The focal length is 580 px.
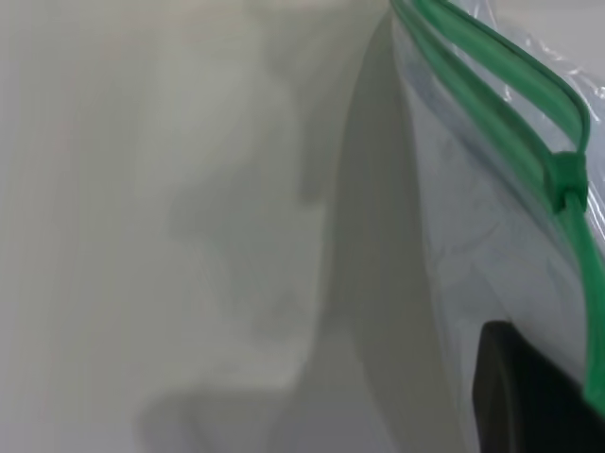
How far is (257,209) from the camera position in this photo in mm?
283

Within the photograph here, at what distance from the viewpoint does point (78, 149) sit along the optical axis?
27.4 centimetres

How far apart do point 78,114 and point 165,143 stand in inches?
1.66

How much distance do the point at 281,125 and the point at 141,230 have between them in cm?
8.7

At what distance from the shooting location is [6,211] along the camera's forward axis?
0.858 ft

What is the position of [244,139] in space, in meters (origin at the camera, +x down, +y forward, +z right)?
(-0.048, 0.291, -0.032)

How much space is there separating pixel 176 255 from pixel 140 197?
32mm

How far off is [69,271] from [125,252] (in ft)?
0.081

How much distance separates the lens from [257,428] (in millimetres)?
247

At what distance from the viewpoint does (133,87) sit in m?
0.283

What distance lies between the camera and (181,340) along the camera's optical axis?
25.7 cm

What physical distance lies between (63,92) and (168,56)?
53 millimetres

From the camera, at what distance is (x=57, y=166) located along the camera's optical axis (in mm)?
270

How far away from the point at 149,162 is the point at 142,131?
0.016m

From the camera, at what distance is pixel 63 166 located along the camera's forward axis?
0.889ft

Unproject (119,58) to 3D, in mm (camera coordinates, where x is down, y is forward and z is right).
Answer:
(-87, 287, -93)

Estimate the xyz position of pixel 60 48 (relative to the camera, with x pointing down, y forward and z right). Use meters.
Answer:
(-0.091, 0.286, -0.121)

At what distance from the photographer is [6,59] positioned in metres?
0.282
